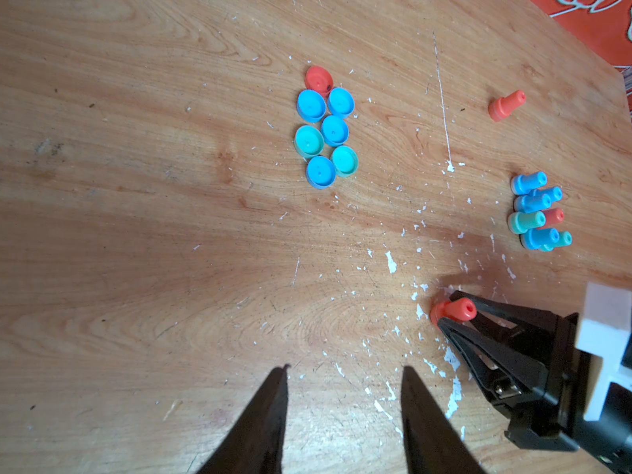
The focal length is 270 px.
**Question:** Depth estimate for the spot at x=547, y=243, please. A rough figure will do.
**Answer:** 12 in

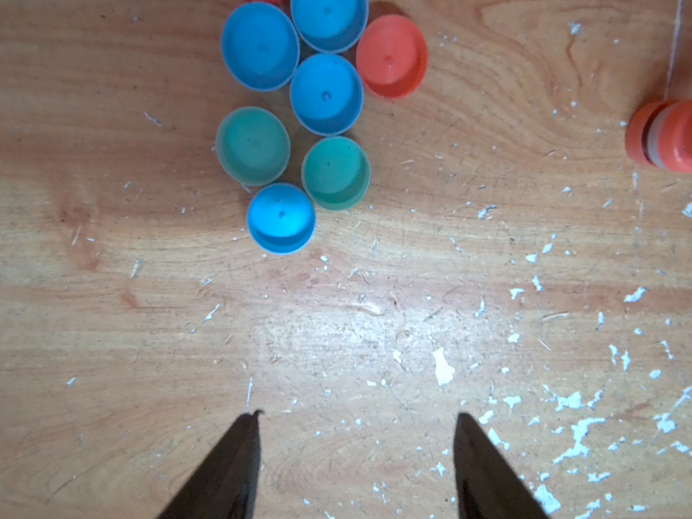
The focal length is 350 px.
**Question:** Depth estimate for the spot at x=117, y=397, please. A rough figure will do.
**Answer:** 6 in

